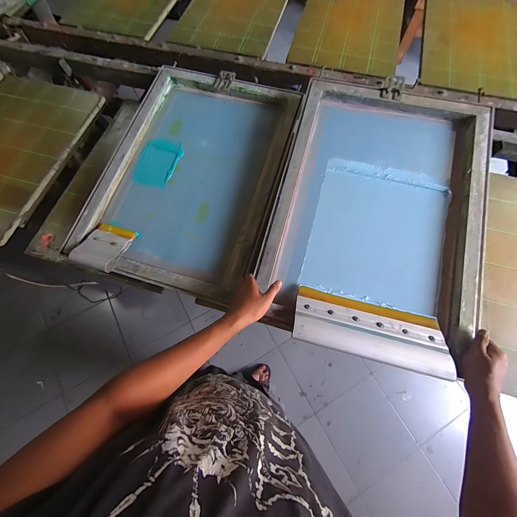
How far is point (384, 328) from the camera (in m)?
0.457
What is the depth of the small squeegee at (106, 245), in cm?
58.2
